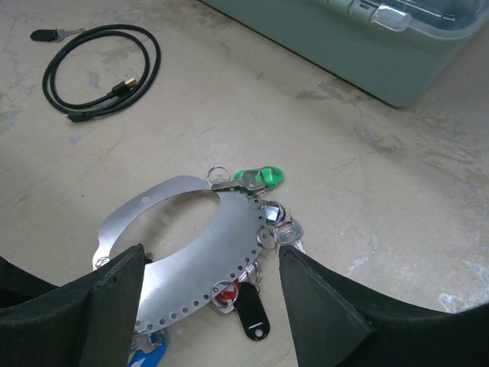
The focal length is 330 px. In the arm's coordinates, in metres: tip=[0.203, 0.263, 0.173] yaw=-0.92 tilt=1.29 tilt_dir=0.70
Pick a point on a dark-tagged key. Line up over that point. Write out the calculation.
Dark-tagged key: pixel (251, 313)
Spot straight below the gripper: (245, 300)
Offset right in the picture ≈ 0.006 m
Offset up in the picture ≈ -0.011 m
Picture right, in the arm's axes = (cos(yaw), sin(yaw)) = (cos(-0.92), sin(-0.92)) = (0.606, -0.796)
Picture up, in the arm's axes = (-sin(yaw), cos(yaw)) = (0.796, 0.606)
Move = offset right × picture right + offset up × picture up = 0.006 × (0.606, -0.796) + (-0.011) × (0.796, 0.606) = (-0.005, -0.011) m
Goal = tip + move = (0.203, 0.263) + (-0.005, -0.011) = (0.198, 0.252) m
Length of the move = √((-0.005)² + (-0.011)²) = 0.012 m
Already lined up (within 0.02 m)? 0.012 < 0.02, so yes
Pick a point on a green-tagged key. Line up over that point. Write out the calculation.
Green-tagged key: pixel (270, 175)
Spot straight below the gripper: (245, 300)
Offset right in the picture ≈ 0.030 m
Offset up in the picture ≈ 0.118 m
Picture right, in the arm's axes = (cos(yaw), sin(yaw)) = (cos(-0.92), sin(-0.92)) = (0.606, -0.796)
Picture up, in the arm's axes = (-sin(yaw), cos(yaw)) = (0.796, 0.606)
Move = offset right × picture right + offset up × picture up = 0.030 × (0.606, -0.796) + 0.118 × (0.796, 0.606) = (0.112, 0.048) m
Goal = tip + move = (0.203, 0.263) + (0.112, 0.048) = (0.315, 0.311) m
Length of the move = √(0.112² + 0.048²) = 0.122 m
Already lined up (within 0.02 m)? 0.122 ≥ 0.02, so no
